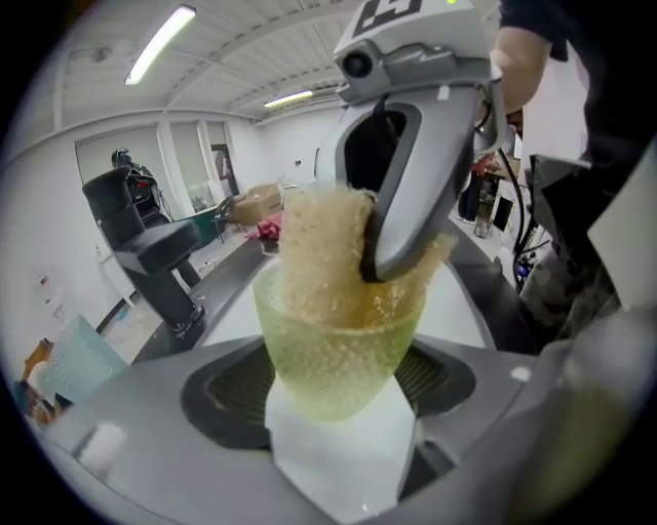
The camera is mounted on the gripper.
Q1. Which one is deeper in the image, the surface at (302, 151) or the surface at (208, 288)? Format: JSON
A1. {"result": "surface at (302, 151)"}

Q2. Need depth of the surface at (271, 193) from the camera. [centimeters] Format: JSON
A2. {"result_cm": 287}

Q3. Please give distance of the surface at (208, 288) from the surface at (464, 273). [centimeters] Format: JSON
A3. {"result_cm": 39}

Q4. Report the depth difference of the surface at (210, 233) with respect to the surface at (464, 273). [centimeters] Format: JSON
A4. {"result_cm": 219}

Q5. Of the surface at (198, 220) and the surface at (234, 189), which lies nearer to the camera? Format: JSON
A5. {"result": "surface at (198, 220)"}

